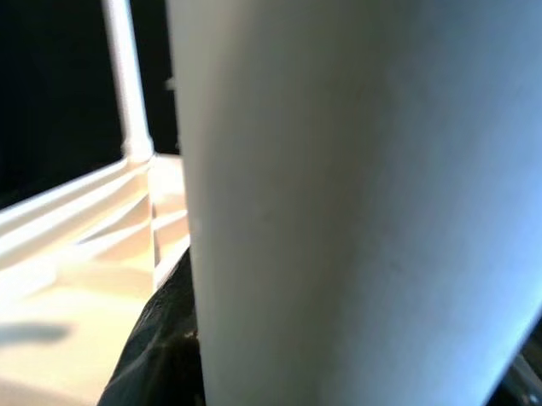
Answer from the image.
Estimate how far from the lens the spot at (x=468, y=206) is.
About 5.1 centimeters from the camera.
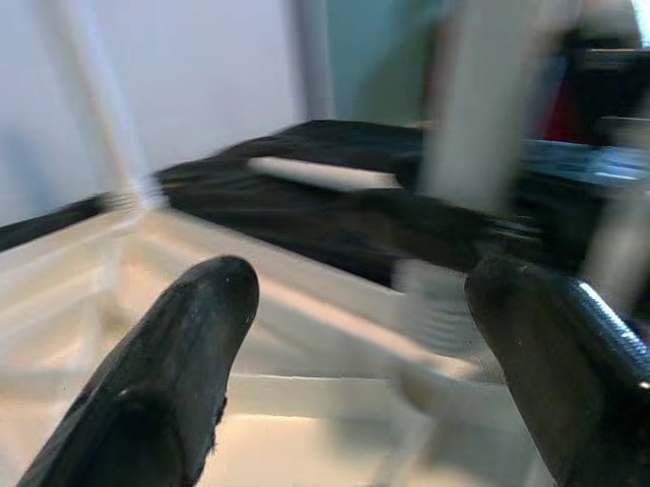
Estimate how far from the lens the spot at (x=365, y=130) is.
About 86.7 centimeters from the camera.
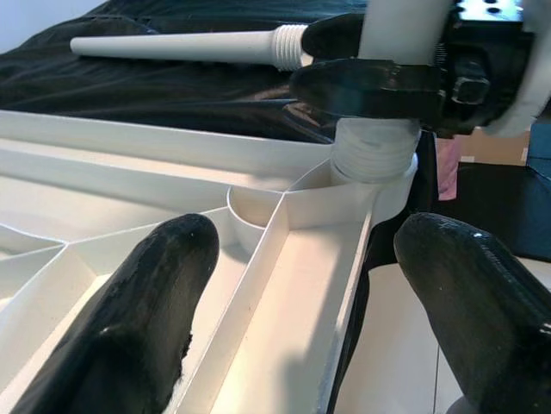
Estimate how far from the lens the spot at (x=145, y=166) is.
About 30.9 centimeters from the camera.
